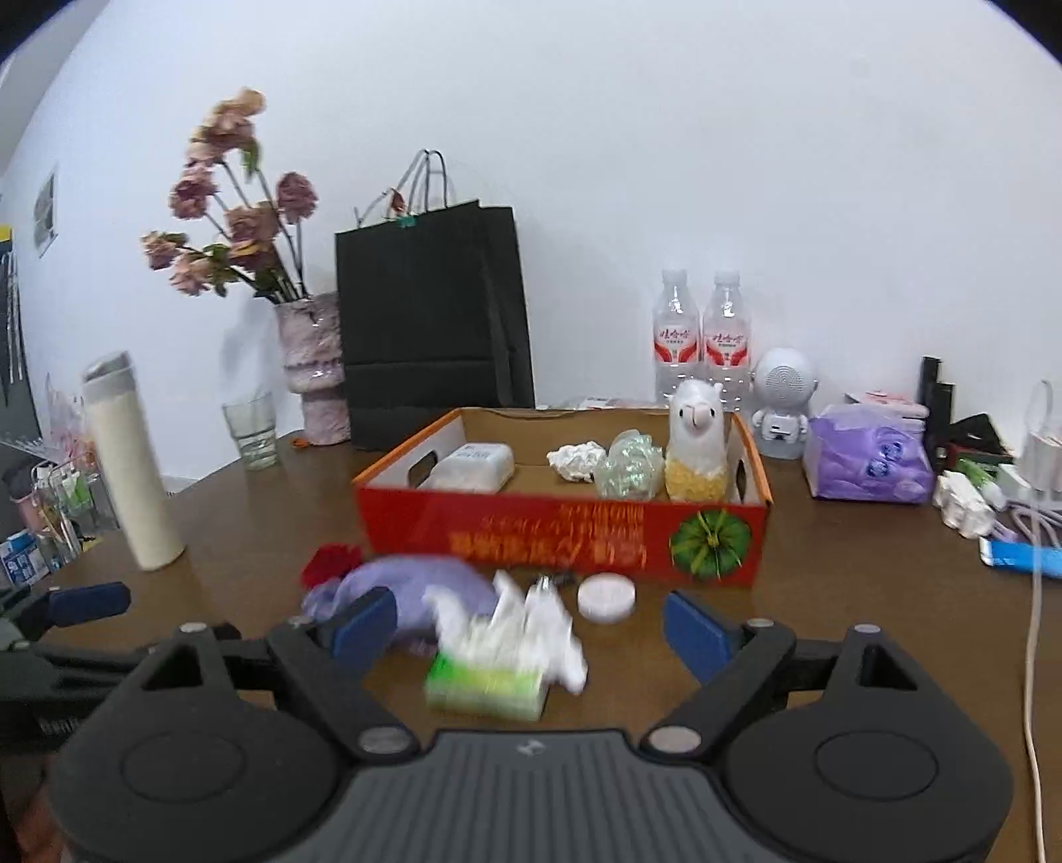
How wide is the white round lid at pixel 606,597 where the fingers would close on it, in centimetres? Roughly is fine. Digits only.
4
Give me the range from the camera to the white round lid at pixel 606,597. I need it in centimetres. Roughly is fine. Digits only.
32
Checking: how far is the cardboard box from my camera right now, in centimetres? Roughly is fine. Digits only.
35
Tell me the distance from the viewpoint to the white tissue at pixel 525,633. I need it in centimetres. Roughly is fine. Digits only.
26
